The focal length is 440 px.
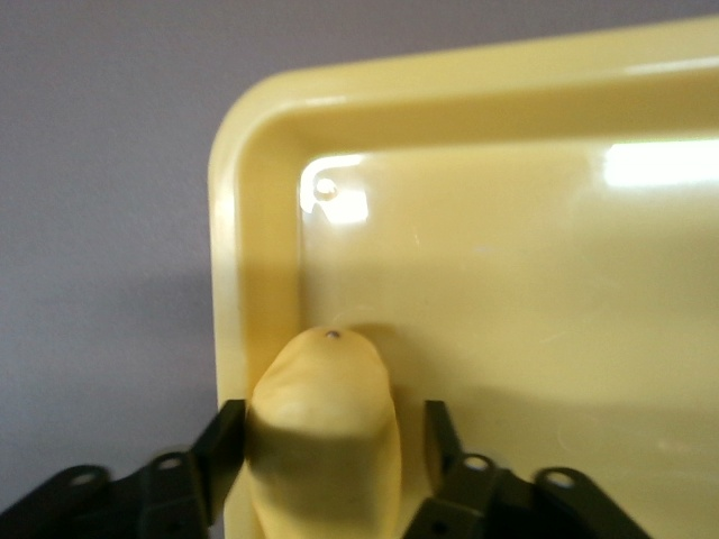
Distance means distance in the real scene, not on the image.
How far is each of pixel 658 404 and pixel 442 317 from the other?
0.083 meters

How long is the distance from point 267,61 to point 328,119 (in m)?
0.055

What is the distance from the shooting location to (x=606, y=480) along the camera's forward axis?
0.536 ft

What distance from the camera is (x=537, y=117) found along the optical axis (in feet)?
0.485

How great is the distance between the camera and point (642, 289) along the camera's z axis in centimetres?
15.3

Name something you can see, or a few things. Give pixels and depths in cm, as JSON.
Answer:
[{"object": "small oblong yellow-tan potato", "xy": [326, 432], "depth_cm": 13.6}]

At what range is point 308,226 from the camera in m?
0.194

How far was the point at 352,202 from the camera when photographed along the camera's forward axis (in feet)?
0.612

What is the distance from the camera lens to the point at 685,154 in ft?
0.476

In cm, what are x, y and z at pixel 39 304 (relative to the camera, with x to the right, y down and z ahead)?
(-19.2, 1.8, 25.7)

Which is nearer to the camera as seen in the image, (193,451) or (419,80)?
(193,451)

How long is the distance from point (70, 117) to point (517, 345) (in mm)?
255

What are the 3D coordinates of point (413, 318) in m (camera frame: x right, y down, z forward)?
(0.021, 0.018, 0.182)

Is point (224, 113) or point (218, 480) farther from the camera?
point (224, 113)

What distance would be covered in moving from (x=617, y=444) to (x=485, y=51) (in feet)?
0.481

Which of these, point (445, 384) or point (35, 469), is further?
point (35, 469)

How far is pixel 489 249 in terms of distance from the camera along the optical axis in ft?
0.556

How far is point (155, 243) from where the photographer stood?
0.734ft
